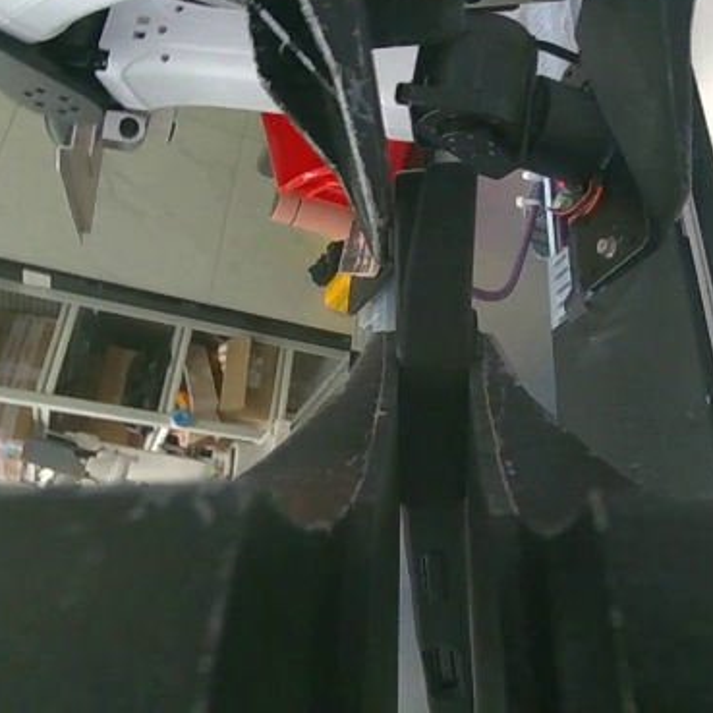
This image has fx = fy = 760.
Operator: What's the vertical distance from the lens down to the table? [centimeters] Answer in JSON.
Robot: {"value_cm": 27.3}
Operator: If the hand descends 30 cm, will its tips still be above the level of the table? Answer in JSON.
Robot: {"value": false}
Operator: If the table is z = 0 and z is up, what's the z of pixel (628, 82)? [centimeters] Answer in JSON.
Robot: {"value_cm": 17.5}
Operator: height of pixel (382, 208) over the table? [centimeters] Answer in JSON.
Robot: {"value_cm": 22.9}
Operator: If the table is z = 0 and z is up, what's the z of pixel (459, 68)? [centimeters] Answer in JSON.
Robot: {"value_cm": 13.3}
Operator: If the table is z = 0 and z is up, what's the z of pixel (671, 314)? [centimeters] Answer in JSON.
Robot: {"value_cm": 0.0}
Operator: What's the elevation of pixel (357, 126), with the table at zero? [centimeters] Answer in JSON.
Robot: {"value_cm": 23.9}
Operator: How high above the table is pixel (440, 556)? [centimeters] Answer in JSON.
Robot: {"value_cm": 21.7}
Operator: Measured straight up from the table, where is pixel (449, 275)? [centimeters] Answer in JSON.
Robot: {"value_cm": 22.5}
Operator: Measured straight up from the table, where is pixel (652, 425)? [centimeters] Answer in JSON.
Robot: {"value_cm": 0.0}
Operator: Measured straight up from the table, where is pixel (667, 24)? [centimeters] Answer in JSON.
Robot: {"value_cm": 18.0}
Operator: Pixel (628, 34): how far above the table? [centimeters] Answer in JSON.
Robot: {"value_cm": 18.0}
